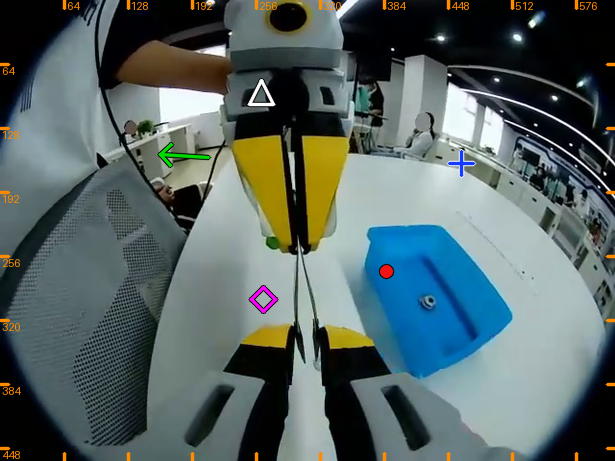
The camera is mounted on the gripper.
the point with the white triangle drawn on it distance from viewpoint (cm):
9.4
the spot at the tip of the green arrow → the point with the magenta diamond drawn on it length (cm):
334.7
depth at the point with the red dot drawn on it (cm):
18.9
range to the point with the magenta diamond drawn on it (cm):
20.2
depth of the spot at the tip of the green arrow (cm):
231.7
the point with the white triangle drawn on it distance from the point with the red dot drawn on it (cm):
18.4
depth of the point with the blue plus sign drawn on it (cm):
217.7
